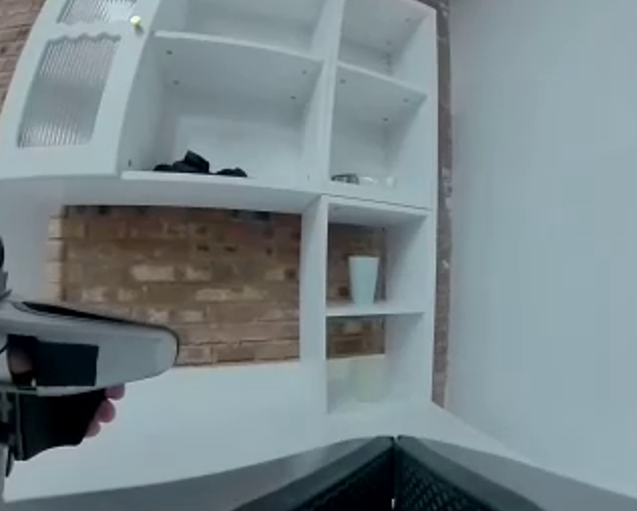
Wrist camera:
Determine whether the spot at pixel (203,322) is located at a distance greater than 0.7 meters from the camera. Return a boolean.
True
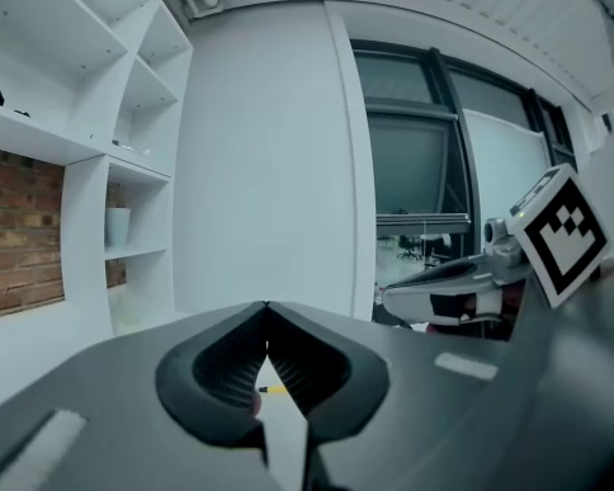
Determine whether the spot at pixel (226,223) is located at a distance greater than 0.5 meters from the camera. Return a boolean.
True
